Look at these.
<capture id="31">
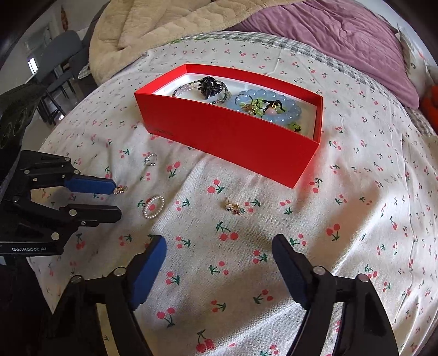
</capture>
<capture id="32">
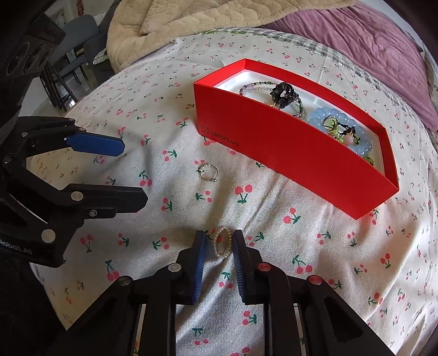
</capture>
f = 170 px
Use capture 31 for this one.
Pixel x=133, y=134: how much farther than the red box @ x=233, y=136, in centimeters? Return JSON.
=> {"answer_cm": 4.8}
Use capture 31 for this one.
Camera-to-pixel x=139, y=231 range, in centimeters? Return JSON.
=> {"answer_cm": 12.6}
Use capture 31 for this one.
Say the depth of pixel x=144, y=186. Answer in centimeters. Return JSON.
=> {"answer_cm": 14.8}
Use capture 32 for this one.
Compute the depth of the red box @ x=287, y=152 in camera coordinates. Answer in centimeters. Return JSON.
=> {"answer_cm": 11.6}
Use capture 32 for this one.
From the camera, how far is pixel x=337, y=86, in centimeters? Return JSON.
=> {"answer_cm": 22.1}
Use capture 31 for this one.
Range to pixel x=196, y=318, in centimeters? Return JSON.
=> {"answer_cm": 9.1}
